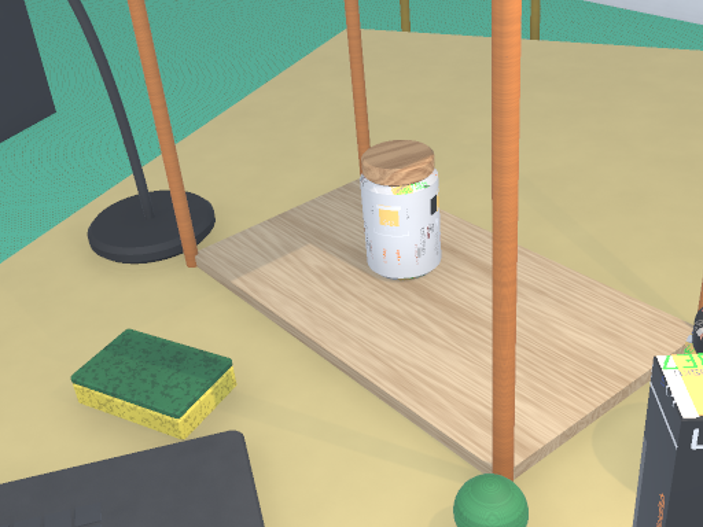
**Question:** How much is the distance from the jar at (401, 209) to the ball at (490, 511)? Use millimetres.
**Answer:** 280 millimeters

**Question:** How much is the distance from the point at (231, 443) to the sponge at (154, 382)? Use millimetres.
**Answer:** 82 millimeters

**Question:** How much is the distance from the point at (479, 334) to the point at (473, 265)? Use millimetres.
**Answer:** 97 millimeters

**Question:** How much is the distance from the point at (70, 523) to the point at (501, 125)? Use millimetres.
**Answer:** 355 millimeters

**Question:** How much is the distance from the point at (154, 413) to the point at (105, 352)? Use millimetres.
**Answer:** 83 millimeters

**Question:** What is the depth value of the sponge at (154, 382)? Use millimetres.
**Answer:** 631 millimeters

